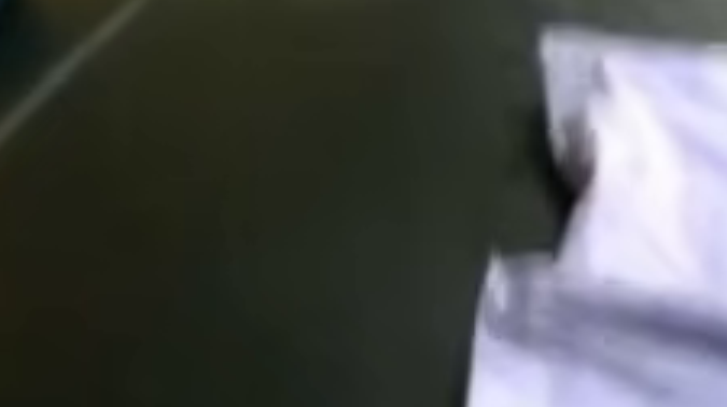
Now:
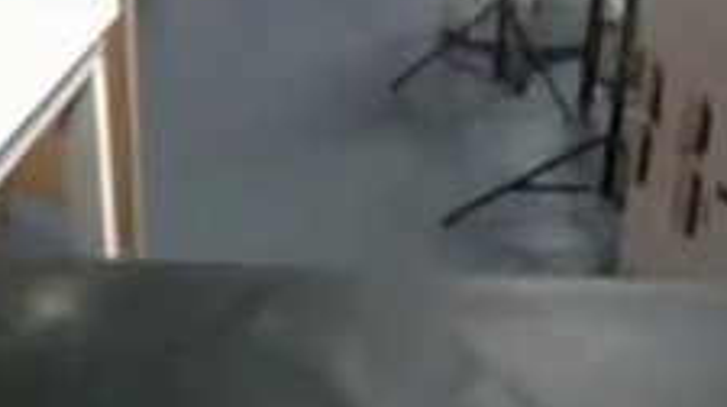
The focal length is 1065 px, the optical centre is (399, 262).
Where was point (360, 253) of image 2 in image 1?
hidden
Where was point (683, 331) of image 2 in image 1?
out of view
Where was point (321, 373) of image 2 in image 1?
out of view
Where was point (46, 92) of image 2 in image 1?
out of view
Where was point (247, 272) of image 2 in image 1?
out of view
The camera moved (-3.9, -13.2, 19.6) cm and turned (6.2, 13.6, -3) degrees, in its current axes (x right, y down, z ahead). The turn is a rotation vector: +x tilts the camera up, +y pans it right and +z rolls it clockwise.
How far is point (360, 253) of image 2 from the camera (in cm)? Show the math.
Match in image 1: hidden, so can't triangulate
Estimated depth ~ 231.9 cm
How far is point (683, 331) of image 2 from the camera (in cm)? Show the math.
Match in image 1: out of view, so can't triangulate
Estimated depth ~ 47.0 cm
